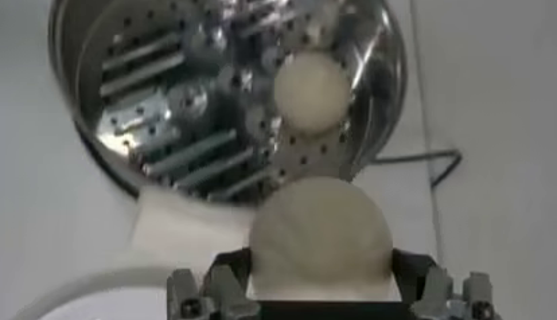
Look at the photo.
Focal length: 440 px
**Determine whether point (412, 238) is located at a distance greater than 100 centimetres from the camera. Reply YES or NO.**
NO

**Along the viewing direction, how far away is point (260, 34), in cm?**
46.2 centimetres

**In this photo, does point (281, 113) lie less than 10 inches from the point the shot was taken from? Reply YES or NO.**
NO

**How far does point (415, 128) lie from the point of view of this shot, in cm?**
63.7 centimetres

